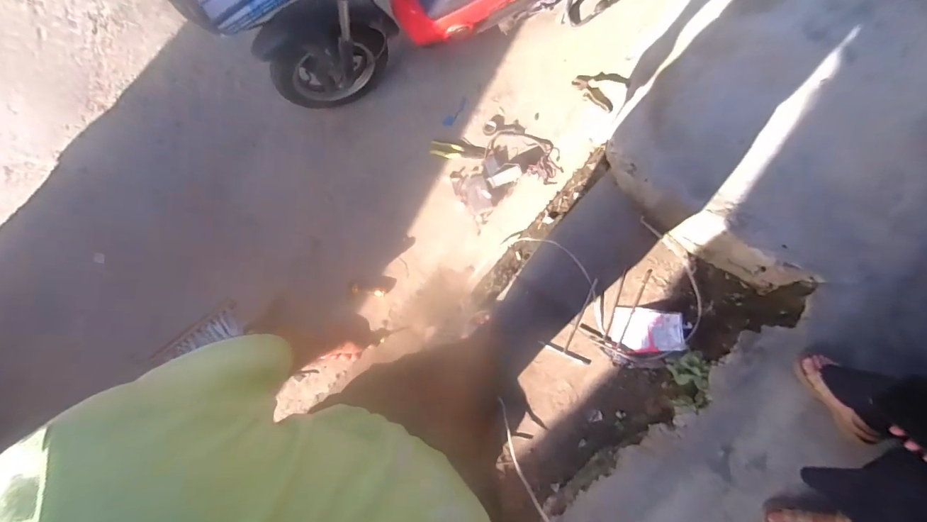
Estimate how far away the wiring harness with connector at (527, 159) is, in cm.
142.4
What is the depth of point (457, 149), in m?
1.475
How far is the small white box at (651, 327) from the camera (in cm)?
135.0
